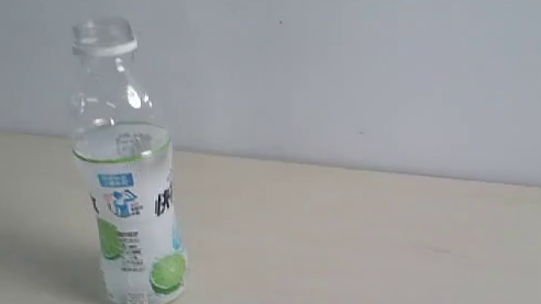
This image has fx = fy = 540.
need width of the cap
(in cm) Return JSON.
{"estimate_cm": 3.5}
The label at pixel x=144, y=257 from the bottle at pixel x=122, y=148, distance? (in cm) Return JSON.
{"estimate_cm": 8.2}
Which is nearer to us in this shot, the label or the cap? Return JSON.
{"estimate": "cap"}
